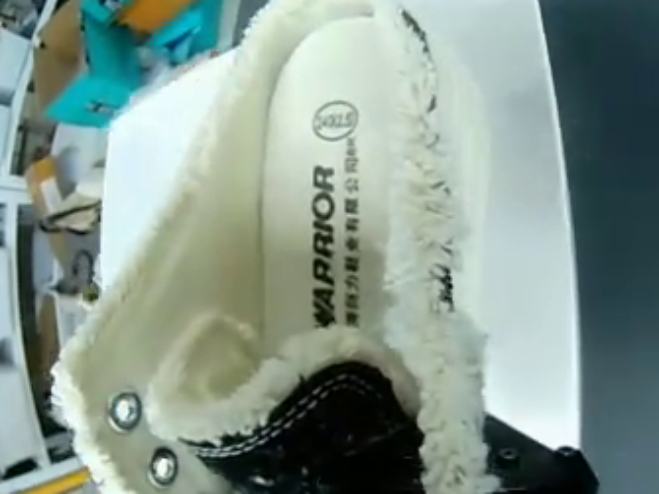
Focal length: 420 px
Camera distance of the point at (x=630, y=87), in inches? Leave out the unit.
8.4

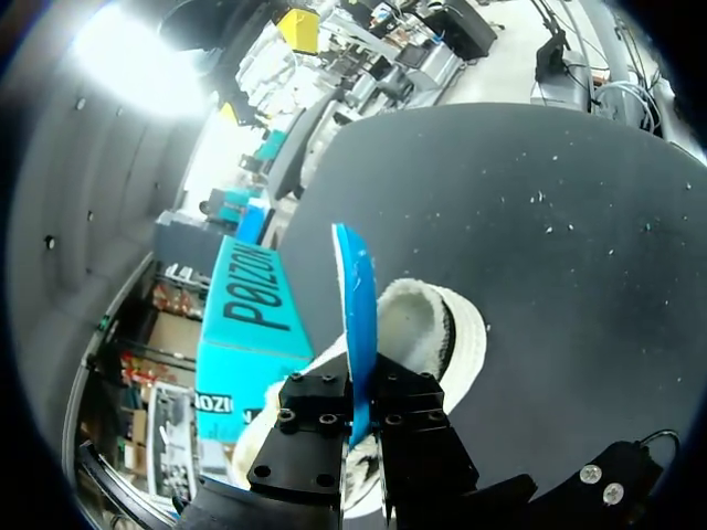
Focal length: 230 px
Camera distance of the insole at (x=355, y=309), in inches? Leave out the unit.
3.5

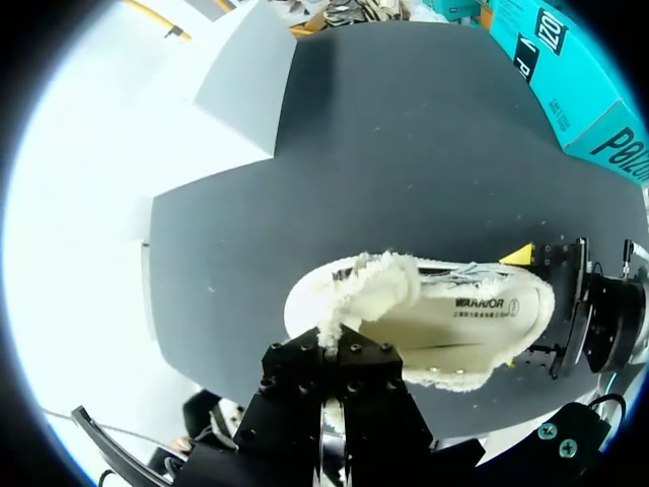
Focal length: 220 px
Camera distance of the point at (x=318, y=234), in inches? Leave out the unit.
9.3

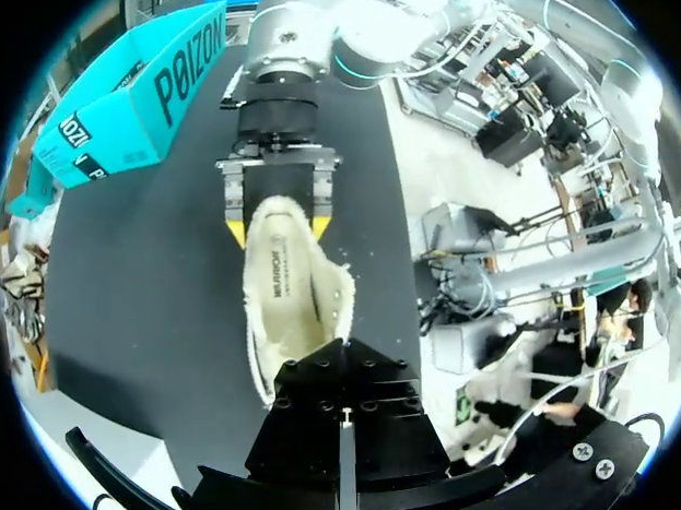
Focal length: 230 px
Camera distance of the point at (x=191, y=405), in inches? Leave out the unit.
7.6

